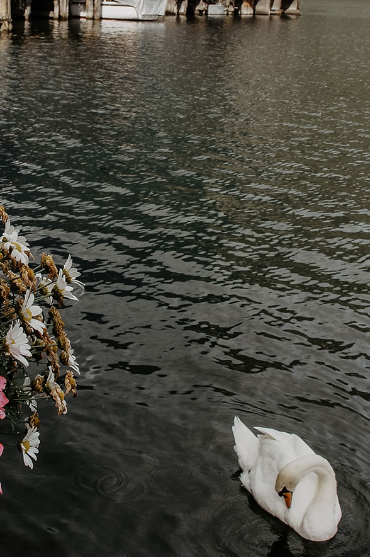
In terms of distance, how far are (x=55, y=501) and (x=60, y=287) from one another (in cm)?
248

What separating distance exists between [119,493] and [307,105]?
1924 centimetres

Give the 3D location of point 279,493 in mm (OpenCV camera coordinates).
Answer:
(625, 1427, 5985)

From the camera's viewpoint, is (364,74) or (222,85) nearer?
(222,85)

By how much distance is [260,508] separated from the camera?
6168 mm

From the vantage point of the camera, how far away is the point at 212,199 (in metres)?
13.4

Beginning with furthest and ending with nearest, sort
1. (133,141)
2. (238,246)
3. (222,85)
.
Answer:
1. (222,85)
2. (133,141)
3. (238,246)

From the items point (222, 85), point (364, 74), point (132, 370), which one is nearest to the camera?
point (132, 370)

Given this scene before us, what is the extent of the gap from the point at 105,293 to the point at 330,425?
3236 mm

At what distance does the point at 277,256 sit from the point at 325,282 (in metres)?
0.95

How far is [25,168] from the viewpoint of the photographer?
14482 millimetres

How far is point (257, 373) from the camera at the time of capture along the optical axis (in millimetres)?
8067

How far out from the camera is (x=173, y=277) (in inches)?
400

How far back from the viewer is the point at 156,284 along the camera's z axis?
9.91 m

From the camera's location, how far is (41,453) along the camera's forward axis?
21.2 feet

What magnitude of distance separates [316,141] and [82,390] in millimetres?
12670

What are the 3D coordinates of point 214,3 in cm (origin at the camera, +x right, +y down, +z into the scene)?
(265, -2313, 6862)

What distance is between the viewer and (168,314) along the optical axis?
913cm

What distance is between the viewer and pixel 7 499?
19.3 feet

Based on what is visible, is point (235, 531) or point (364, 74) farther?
point (364, 74)

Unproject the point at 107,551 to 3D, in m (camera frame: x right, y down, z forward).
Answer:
(-0.50, 1.70, 5.51)

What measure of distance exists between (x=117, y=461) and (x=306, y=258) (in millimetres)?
5448

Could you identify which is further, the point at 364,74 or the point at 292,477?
the point at 364,74
